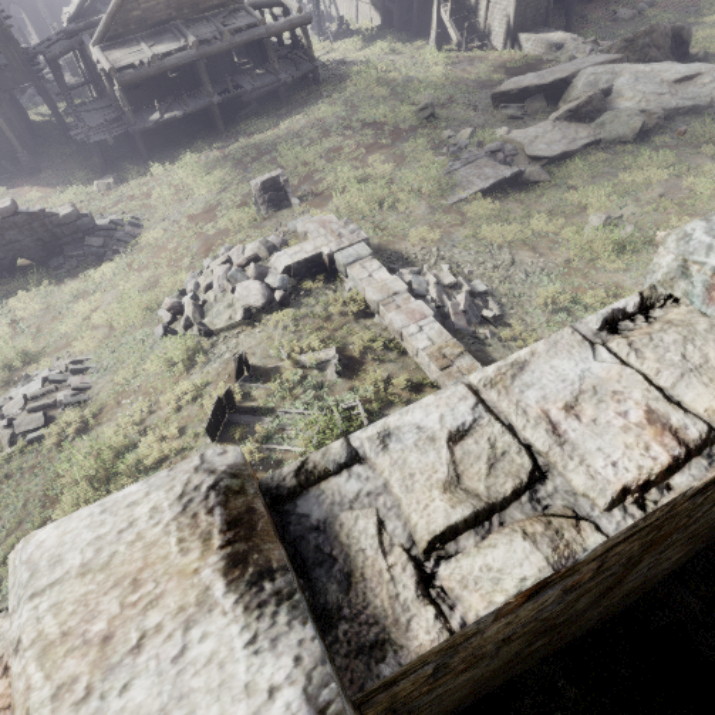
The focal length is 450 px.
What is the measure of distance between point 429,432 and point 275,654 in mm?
772

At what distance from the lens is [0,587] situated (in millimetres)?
7941

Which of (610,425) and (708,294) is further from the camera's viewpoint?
(708,294)

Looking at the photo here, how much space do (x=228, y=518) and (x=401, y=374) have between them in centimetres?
893

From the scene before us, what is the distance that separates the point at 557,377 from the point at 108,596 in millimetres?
1444

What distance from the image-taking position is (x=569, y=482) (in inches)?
51.6

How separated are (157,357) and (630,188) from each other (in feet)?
51.4

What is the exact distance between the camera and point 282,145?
74.3 ft

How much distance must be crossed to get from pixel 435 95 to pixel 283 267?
17006 mm

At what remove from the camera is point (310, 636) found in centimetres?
95

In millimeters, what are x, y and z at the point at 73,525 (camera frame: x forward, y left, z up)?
(1131, 745, -440)

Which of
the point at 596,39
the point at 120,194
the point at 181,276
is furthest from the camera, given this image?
the point at 596,39

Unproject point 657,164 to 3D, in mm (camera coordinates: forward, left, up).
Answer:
(16531, -10215, 6577)

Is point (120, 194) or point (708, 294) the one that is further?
point (120, 194)

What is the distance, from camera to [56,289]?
1674 centimetres

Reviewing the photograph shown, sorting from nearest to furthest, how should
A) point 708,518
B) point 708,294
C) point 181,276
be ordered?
1. point 708,294
2. point 708,518
3. point 181,276

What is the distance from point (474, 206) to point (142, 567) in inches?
643

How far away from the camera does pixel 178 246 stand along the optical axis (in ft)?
55.3

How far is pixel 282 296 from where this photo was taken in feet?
37.9

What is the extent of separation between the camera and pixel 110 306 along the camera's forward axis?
14.5m

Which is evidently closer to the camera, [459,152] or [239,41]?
[459,152]

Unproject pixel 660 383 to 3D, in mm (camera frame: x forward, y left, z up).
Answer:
(1507, -960, -85)

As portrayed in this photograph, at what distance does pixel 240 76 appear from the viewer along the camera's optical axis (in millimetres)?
27371
